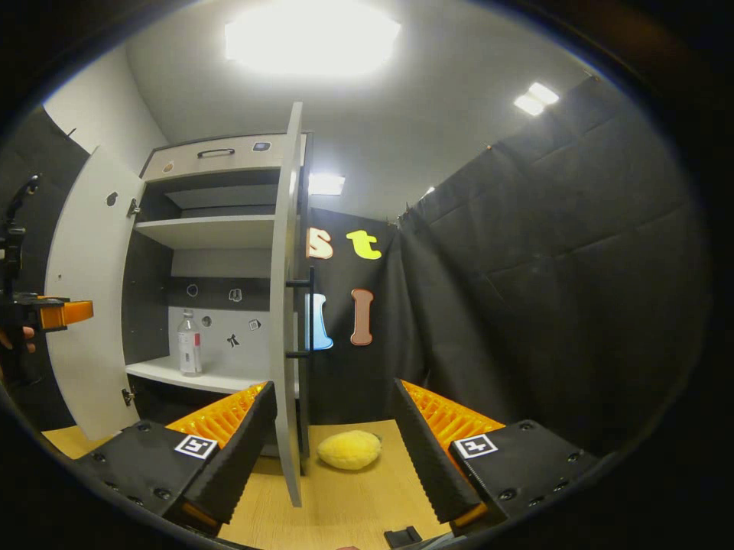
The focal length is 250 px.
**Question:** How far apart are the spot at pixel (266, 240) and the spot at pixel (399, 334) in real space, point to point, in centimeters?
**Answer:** 89.0 cm

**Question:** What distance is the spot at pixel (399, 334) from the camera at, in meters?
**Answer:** 1.261 m

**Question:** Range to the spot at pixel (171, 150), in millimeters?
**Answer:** 480 mm

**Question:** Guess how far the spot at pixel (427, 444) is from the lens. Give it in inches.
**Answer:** 3.1 in

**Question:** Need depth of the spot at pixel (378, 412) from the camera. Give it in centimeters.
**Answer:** 105.4 cm

